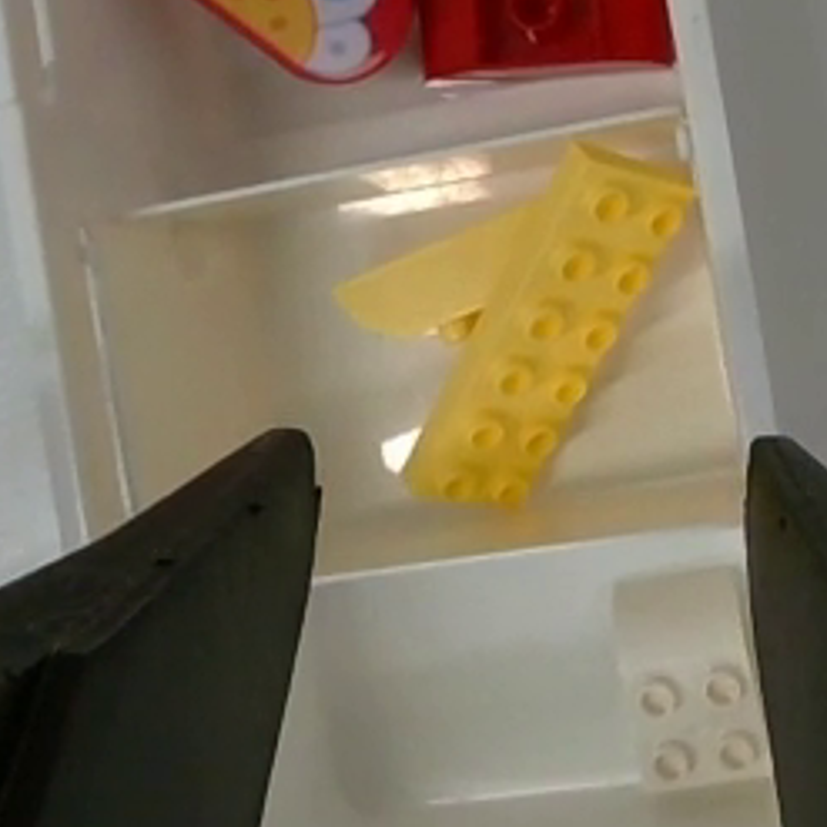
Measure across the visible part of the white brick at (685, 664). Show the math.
Actual size ≈ 5.2 cm
Edges: (669, 570), (706, 784)
Apparent size = √((706 - 669)² + (784 - 570)²) = 217 px
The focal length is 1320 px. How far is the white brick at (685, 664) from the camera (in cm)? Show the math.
Distance = focal length × actual size / apparent size = 1320 × 5.2 / 217 = 31.6 cm
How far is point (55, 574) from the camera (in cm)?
10.1
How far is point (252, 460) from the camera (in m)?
0.133
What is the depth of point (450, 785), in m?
0.347
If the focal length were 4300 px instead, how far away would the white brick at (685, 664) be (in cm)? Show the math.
Distance = focal length × actual size / apparent size = 4300 × 5.2 / 217 = 103.0 cm
